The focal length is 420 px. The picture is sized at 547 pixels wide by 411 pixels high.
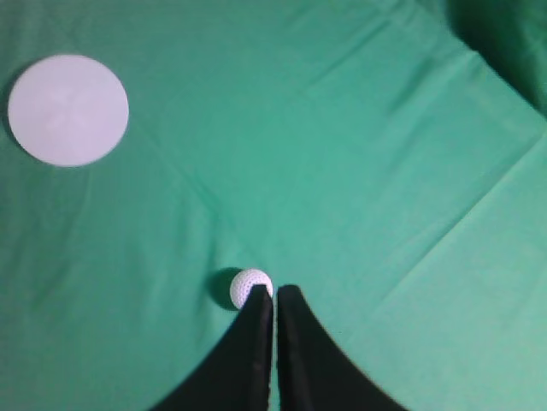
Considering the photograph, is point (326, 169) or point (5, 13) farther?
point (5, 13)

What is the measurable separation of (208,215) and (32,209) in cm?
18.1

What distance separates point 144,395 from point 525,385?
360 mm

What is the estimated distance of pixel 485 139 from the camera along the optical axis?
48.9 centimetres

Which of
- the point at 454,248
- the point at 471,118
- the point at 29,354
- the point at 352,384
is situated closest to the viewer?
the point at 352,384

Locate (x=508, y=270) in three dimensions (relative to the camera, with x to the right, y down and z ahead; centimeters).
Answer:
(24.4, 8.3, 44.1)

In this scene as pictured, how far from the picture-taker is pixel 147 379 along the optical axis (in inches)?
15.40

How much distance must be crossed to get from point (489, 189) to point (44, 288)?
47.6 centimetres

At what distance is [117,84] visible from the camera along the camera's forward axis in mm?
478

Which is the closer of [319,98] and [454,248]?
[454,248]

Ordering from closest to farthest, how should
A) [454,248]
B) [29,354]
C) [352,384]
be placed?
[352,384] → [29,354] → [454,248]

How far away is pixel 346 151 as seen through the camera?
47.8 centimetres

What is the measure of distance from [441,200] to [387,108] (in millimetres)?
124

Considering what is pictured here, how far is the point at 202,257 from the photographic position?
1.413 feet

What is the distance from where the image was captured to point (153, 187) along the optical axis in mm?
452

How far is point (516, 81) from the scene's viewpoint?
0.518m

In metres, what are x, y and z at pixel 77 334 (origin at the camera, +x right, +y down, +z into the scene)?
(-0.188, 0.136, 0.401)

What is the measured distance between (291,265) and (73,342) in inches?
8.64

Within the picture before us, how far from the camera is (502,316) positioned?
42.6 centimetres

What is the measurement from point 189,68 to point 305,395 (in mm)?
483

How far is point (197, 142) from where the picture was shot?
472 millimetres

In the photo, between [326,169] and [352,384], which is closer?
[352,384]

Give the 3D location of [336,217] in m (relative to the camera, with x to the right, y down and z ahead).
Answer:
(0.066, 0.029, 0.452)
